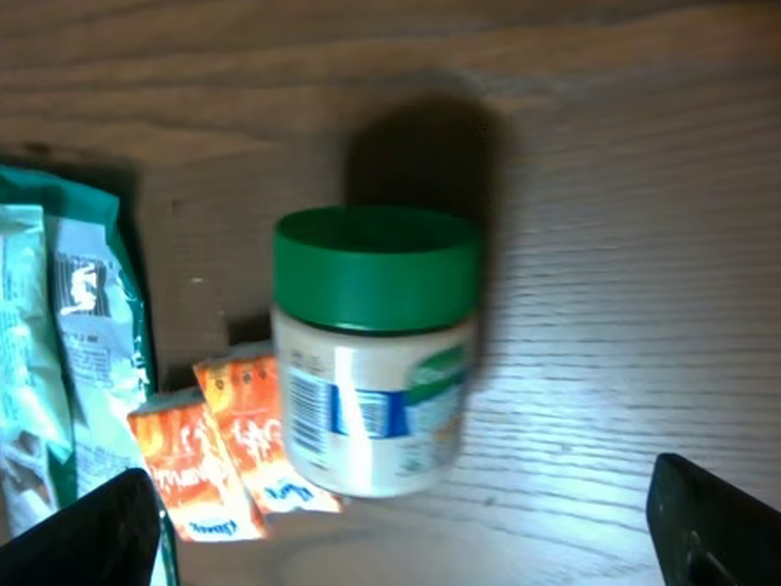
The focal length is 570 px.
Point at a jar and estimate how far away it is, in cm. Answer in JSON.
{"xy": [378, 265], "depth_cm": 15.4}
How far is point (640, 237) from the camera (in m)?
0.185
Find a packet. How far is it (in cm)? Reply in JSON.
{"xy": [239, 379], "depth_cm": 22.7}
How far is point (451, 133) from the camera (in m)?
0.196
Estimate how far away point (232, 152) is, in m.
0.229
